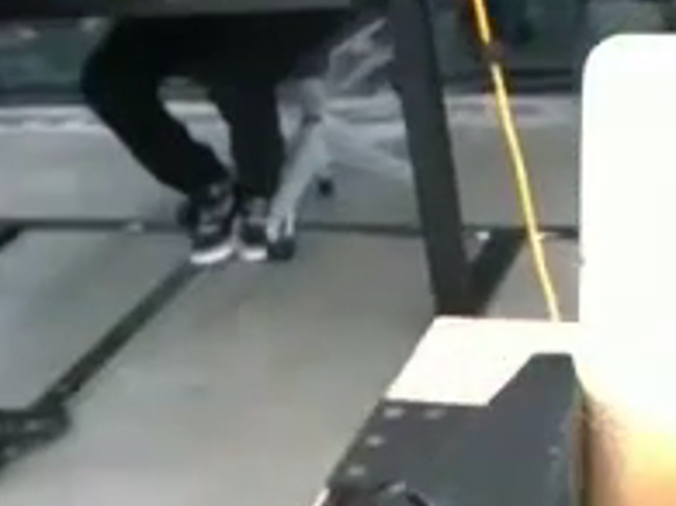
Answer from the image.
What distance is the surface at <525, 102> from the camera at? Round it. 303 cm.
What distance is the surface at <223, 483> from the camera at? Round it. 184 cm.
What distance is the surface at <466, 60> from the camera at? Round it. 302 cm.
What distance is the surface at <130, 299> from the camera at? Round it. 247 cm.
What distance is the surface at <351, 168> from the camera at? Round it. 286 cm.
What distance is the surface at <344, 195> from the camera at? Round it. 275 cm.
